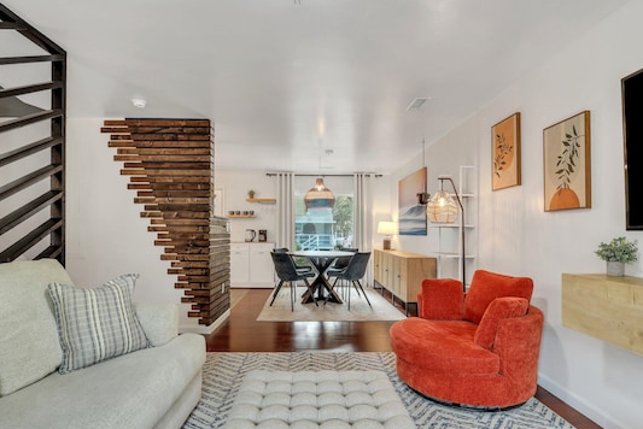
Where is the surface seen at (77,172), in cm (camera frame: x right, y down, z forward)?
(-271, -46, 409)

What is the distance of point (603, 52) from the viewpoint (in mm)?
2285

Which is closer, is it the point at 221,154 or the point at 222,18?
the point at 222,18

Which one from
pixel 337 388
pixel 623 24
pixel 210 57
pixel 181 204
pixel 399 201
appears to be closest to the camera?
pixel 337 388

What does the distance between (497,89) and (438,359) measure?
2464mm

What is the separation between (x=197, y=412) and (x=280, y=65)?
2574 millimetres

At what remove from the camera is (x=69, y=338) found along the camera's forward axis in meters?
1.86

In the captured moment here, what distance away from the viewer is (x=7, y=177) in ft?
12.2

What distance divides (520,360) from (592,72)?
1.87m

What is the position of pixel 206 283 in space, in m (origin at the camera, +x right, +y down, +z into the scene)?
(-1.30, 0.79, 4.12)

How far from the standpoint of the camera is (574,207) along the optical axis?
2444 millimetres

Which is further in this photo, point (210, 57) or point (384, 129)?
point (384, 129)

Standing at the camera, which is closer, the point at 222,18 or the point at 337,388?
the point at 337,388

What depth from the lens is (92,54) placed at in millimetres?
2813

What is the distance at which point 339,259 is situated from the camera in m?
5.97

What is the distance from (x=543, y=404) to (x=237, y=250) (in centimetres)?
605

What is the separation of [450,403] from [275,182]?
19.7 ft

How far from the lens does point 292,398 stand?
1667mm

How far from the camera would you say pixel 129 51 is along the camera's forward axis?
2745mm

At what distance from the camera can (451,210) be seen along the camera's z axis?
13.1ft

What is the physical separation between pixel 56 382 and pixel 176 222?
2.60m

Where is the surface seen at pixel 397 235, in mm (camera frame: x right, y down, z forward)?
(1484, 420, 7184)

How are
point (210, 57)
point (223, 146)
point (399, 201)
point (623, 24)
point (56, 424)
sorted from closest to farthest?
point (56, 424) → point (623, 24) → point (210, 57) → point (223, 146) → point (399, 201)
